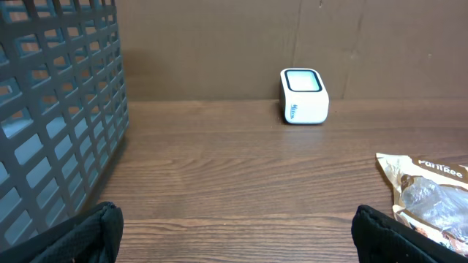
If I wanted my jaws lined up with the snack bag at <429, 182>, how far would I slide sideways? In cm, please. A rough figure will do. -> Right: 24 centimetres.
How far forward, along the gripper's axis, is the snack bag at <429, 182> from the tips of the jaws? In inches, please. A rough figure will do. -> 7 inches.
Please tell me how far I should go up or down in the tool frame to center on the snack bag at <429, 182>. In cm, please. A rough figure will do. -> Down: 11 centimetres.
